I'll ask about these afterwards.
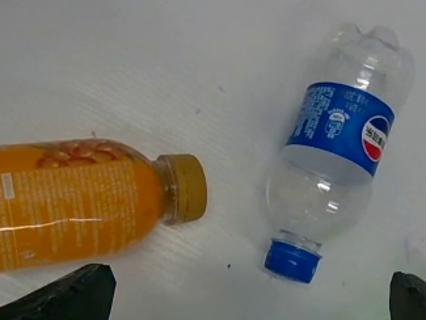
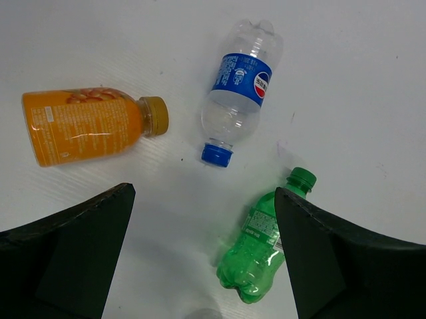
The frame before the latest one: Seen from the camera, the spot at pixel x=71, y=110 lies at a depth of 0.322 meters.
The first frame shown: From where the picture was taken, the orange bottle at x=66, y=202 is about 0.248 meters away.
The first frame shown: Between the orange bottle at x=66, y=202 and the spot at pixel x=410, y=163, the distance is 0.230 meters.
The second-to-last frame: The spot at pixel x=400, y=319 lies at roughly 0.128 meters from the camera.
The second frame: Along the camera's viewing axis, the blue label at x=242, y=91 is 0.258 meters out.
